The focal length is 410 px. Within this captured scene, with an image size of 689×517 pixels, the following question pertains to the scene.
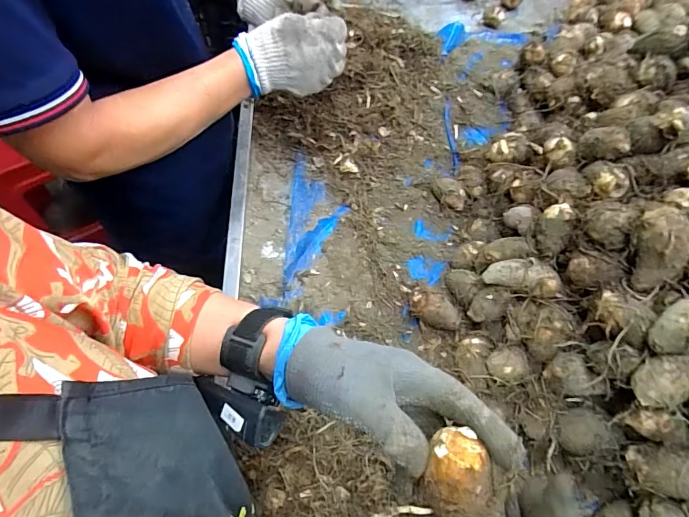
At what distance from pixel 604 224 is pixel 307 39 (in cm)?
37.9

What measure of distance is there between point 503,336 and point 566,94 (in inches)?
16.07

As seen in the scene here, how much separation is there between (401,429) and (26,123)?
1.259 ft

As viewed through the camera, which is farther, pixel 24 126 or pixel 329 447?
pixel 329 447

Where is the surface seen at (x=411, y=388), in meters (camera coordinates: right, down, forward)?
(0.043, 0.084, 0.264)

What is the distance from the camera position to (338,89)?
0.680 m

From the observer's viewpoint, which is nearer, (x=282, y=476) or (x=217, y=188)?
(x=282, y=476)

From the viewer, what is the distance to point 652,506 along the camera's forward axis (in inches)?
15.04

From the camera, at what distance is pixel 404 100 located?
70.3cm

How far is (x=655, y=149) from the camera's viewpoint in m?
0.468

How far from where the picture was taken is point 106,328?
0.284 meters

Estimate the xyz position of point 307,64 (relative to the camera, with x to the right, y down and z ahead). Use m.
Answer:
(-0.044, -0.229, 0.496)

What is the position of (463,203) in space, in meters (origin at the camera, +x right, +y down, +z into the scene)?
(0.174, -0.079, 0.605)

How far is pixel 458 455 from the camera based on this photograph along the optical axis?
0.763 ft

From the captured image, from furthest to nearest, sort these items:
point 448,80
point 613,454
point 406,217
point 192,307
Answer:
point 448,80 > point 406,217 > point 613,454 > point 192,307

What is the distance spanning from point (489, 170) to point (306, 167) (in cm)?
27.0

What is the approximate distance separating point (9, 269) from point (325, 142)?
19.38 inches

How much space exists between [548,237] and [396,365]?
0.961ft

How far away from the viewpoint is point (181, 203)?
561 mm

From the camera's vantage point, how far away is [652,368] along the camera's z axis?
1.140ft

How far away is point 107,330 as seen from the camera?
28.8cm

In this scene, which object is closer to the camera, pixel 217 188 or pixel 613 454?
pixel 613 454

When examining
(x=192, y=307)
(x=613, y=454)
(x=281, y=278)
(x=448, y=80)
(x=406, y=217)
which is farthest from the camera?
(x=448, y=80)
